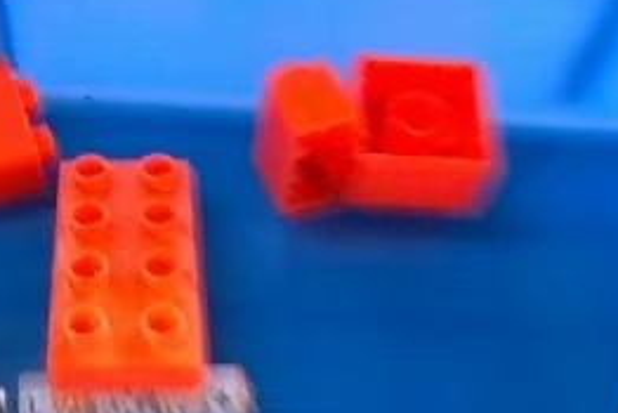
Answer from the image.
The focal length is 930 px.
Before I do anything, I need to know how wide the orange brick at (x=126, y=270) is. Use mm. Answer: 31
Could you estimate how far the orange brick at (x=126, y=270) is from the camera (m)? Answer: 0.198
